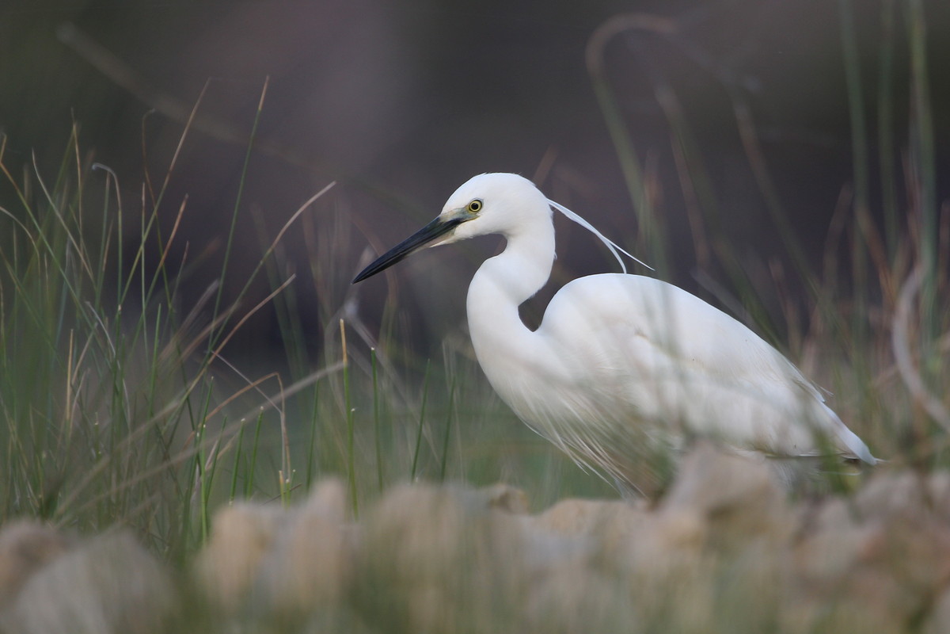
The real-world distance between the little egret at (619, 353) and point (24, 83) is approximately 43.9 cm.
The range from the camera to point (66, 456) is 76.0 cm.
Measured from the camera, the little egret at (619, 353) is 97.7 cm away.
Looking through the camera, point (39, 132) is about 73.8 cm away.
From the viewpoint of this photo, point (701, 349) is 101.0 cm away.
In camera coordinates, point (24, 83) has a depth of 71.6 cm.
